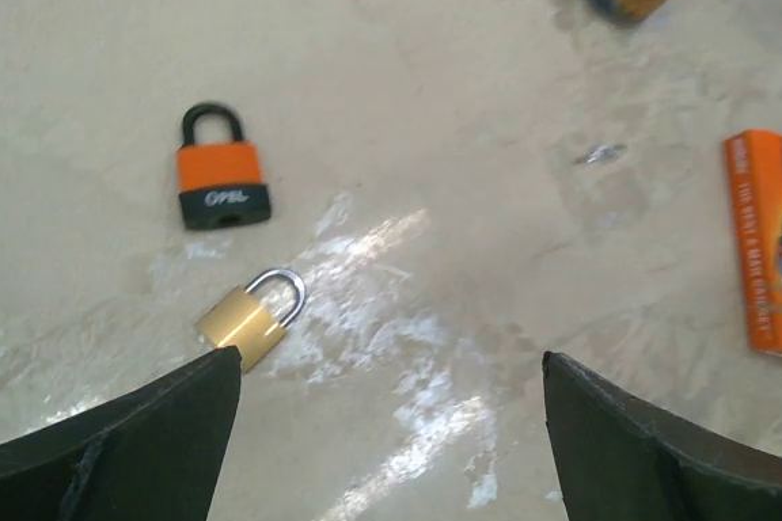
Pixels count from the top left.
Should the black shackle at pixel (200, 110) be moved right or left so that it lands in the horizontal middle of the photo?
right
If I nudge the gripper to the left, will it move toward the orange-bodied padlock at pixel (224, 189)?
yes
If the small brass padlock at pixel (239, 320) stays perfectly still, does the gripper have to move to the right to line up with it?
no
